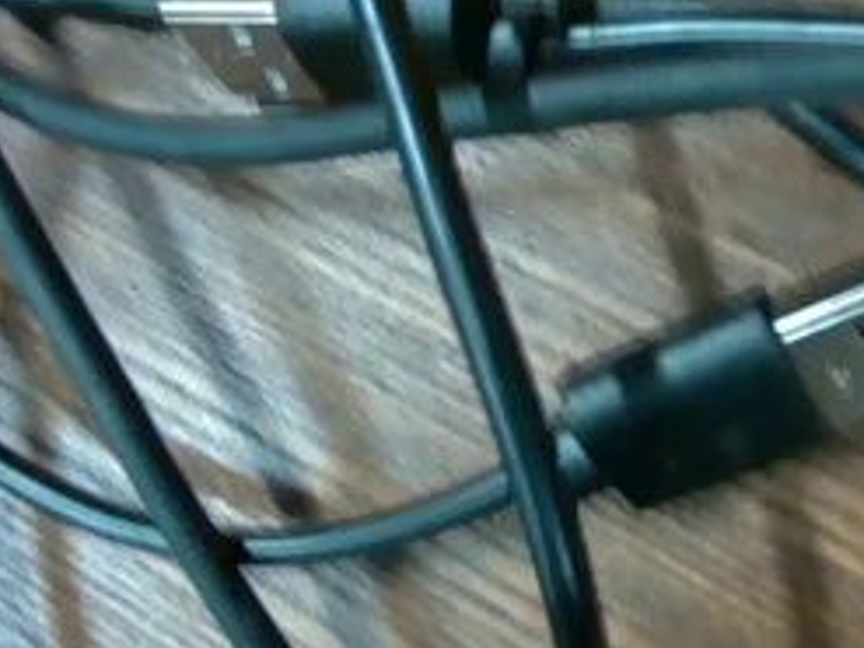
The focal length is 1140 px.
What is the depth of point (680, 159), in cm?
9.4
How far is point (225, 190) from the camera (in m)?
0.108
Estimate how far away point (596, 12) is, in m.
0.092
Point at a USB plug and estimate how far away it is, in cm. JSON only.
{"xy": [781, 376], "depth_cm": 8.3}
